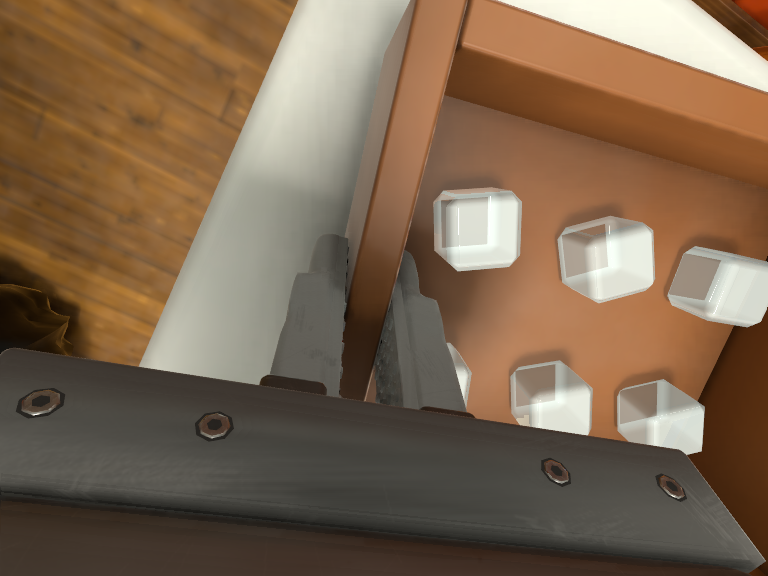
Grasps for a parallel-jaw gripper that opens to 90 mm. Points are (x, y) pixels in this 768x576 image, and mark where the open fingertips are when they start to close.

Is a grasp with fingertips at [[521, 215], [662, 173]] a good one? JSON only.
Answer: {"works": false, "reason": "slips"}

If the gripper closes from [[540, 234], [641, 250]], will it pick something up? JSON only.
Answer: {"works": true}

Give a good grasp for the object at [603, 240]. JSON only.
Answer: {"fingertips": [[522, 285], [664, 219]]}

